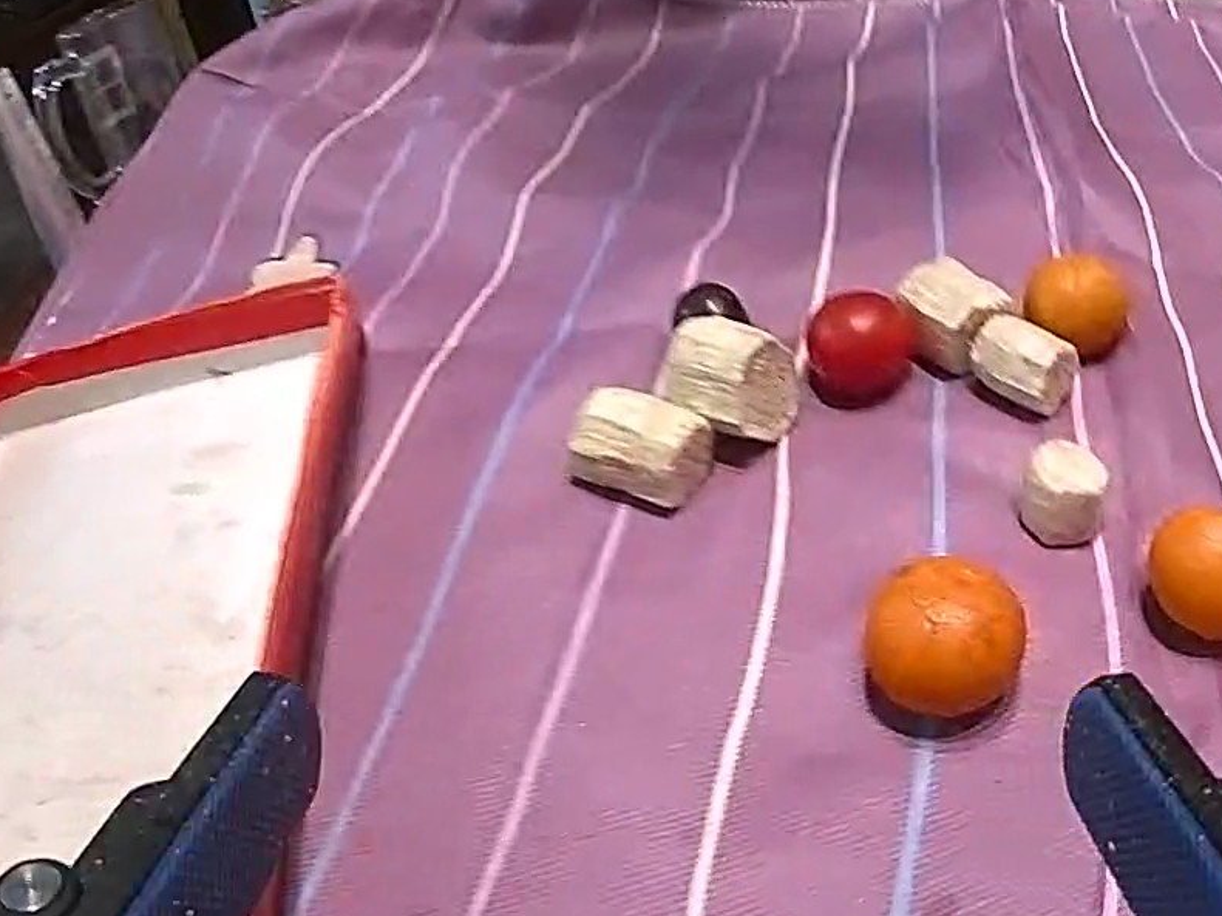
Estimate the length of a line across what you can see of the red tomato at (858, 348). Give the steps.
Actual size ≈ 3.3 cm
Edges: (805, 348), (913, 348)
Size in pixels = 913 − 805 = 108 px
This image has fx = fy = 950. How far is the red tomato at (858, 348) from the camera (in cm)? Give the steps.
Distance from the camera = focal length × actual size ÷ size in pixels = 950 × 3.3 ÷ 108 = 29.0 cm
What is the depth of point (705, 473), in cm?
27.0
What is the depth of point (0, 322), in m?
0.54
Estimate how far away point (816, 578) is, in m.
0.24
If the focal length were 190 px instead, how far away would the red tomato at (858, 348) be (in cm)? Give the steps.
Distance from the camera = focal length × actual size ÷ size in pixels = 190 × 3.3 ÷ 108 = 5.8 cm
